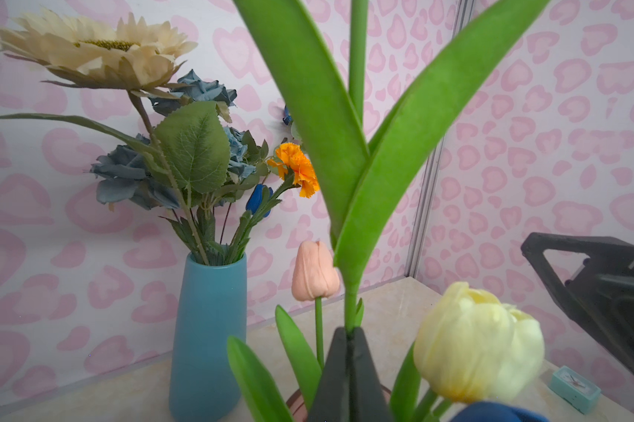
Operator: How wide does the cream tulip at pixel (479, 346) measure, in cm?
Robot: approx. 5.6 cm
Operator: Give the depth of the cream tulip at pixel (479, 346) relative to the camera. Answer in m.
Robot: approx. 0.096 m
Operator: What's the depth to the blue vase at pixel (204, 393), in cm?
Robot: approx. 32.6 cm
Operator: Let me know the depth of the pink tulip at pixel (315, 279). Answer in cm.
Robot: approx. 17.2 cm
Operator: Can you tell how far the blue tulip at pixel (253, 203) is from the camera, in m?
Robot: approx. 0.345 m
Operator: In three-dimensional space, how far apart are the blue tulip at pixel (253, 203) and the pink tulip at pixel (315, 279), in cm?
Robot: approx. 20.9 cm
